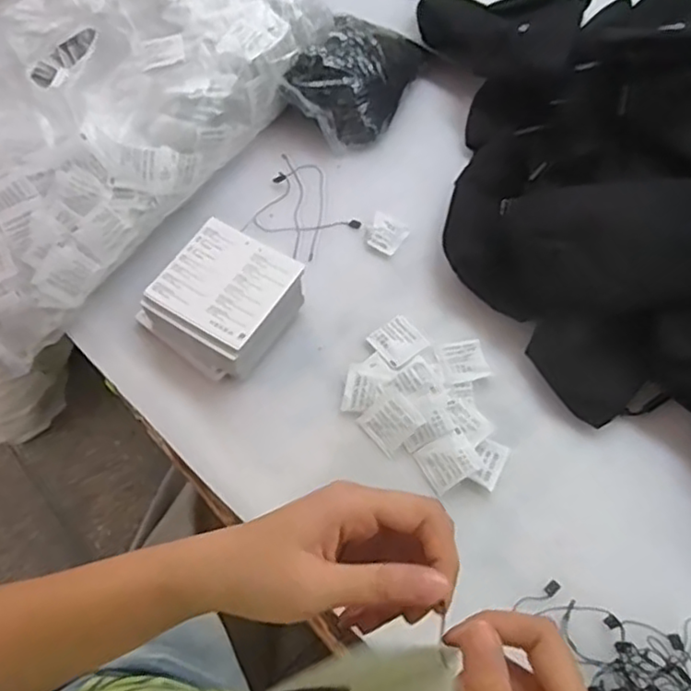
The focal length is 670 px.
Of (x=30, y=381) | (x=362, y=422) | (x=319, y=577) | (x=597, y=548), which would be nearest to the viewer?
(x=319, y=577)

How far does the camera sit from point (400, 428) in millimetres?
528

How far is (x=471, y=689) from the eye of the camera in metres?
0.27

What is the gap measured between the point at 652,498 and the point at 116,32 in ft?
2.05

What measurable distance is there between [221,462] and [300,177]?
11.49 inches

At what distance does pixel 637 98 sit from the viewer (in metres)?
0.52

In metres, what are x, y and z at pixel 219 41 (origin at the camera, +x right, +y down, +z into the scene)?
(-0.119, -0.286, 0.635)

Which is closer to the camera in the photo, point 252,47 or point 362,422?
point 362,422

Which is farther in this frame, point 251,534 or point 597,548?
point 597,548

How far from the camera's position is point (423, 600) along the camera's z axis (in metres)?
0.29

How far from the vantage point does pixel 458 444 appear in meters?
0.51

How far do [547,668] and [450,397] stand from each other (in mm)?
266

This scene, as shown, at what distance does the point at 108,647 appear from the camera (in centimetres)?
33.3

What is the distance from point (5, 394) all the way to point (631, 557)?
117.7 centimetres

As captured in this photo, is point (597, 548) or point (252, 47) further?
point (252, 47)

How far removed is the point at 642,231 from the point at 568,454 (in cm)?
17.5

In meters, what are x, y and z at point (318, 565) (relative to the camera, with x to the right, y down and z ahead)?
(-0.012, 0.098, 0.301)

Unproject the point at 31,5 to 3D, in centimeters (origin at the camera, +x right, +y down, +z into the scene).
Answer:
(-32.2, -34.8, 69.1)

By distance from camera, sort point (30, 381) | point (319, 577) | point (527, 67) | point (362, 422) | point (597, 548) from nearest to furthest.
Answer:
point (319, 577) → point (597, 548) → point (362, 422) → point (527, 67) → point (30, 381)

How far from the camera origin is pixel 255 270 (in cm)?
55.8

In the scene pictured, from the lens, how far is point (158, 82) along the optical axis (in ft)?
2.03

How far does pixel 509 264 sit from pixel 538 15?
32.7cm

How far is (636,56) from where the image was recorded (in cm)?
51.8
